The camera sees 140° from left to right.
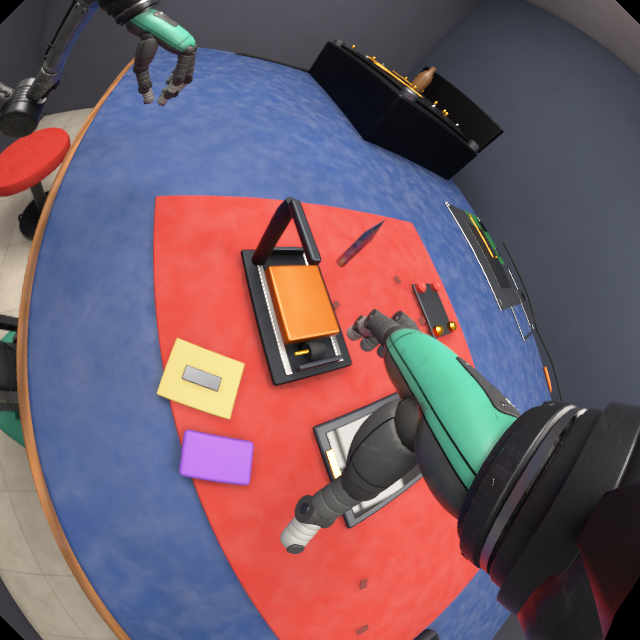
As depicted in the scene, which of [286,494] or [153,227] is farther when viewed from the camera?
[153,227]

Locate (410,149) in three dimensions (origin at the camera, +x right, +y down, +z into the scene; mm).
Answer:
(413, -778, 974)

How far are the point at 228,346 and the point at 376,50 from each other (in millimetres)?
2906

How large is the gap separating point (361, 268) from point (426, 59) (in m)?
2.906

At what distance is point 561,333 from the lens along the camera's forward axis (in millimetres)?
1269

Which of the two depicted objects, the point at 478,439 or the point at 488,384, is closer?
the point at 478,439

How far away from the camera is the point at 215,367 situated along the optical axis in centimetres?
32.0

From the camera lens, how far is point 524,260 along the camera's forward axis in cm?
145.4

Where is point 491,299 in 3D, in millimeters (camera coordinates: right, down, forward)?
(682, -82, 889)

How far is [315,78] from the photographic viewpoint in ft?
3.421

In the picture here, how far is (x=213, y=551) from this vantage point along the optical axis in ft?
0.740

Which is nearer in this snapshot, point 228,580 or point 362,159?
point 228,580

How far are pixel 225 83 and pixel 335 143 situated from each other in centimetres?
49.3

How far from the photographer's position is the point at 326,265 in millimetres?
491

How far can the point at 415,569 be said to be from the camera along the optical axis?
32.2cm

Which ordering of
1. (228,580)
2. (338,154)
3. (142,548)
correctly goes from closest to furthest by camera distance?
(142,548) → (228,580) → (338,154)

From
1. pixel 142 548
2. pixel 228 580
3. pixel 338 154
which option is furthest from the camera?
pixel 338 154

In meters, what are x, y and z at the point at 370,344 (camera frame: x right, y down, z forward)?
(0.043, 0.021, 0.222)

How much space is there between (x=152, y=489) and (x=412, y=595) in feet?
1.721

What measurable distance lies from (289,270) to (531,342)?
1315 millimetres

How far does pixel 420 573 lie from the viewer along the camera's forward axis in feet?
1.054

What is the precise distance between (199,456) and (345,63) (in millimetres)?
1553

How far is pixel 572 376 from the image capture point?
1.196 meters
